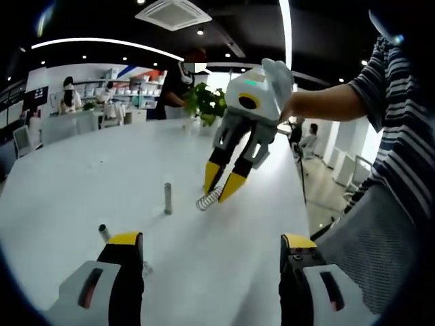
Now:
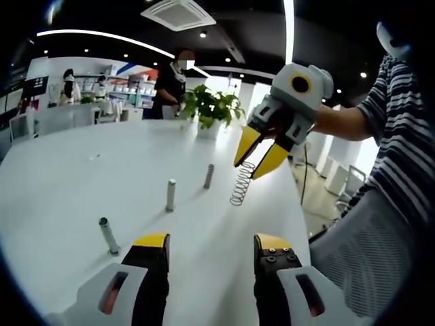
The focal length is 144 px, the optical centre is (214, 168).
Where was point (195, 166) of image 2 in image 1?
[196, 166]
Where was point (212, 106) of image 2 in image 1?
[213, 104]
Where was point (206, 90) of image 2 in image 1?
[205, 88]
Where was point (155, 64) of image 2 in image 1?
[155, 64]
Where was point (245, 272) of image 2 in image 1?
[240, 274]
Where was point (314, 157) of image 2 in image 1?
[321, 149]
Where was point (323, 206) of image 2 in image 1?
[332, 198]
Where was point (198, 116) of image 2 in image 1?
[199, 114]
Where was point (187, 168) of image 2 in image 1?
[188, 168]
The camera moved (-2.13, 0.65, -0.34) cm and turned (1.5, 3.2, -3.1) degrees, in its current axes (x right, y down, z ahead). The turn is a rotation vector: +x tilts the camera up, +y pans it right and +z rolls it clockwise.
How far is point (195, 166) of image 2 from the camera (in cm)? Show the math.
In image 1: (196, 166)
Lens distortion: small
Corrected for the turn = (196, 166) rotated by (-1.5, -3.2, 3.1) degrees = (188, 169)
Disparity in x = 188 - 195 = -7 px, too small to triangulate
Depth ≈ 43.3 cm
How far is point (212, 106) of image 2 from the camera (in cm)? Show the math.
In image 1: (213, 104)
Lens distortion: too large to triangulate
Depth ≈ 79.8 cm
